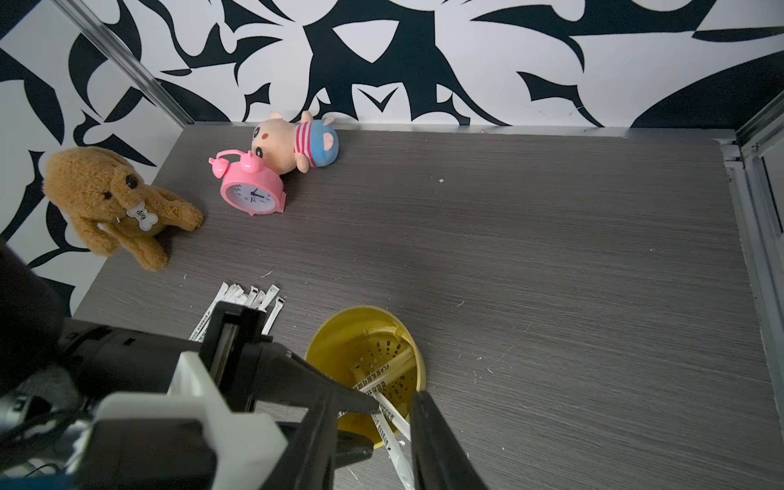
Operator: What's the 3D distance the striped plush doll at 290,145 to the pink alarm clock at 251,188? Roughly is fine. Tell me briefly.
Robot: Approximately 10 centimeters.
Operator: Of the yellow cup and the brown teddy bear, which sits deeper in the scene? Tell me briefly.
Robot: The brown teddy bear.
Operator: Tell me how wide the pink alarm clock is. Roughly is fine. Tell me briefly.
Robot: About 10 centimeters.
Operator: How far apart are the brown teddy bear at 118,210 and the yellow cup at 363,335 in real space, point to point? Roughly is fine. Answer in a sentence.
Robot: My estimate is 48 centimeters.
